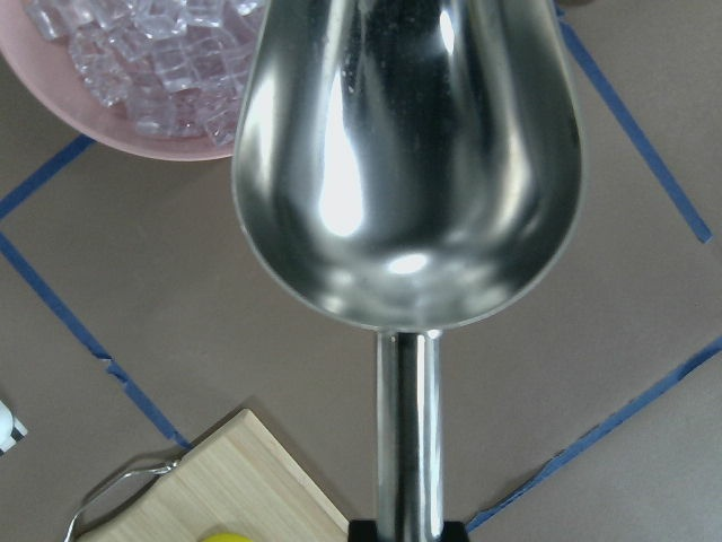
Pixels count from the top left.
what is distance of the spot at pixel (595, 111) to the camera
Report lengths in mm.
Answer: 366
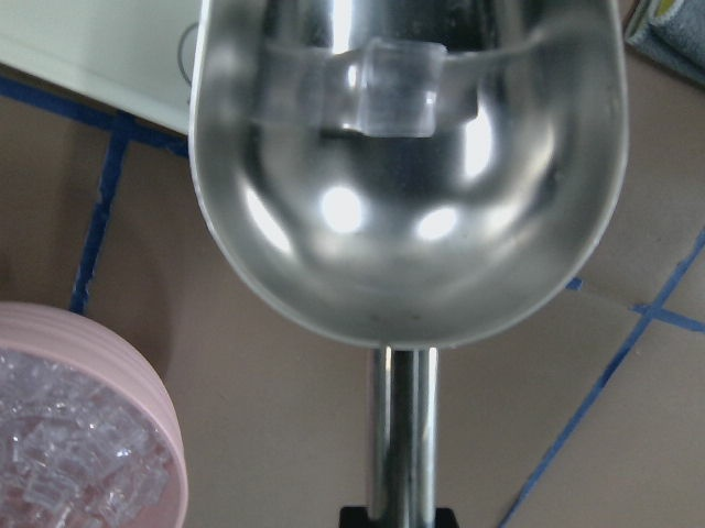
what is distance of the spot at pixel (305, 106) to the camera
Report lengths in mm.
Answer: 136
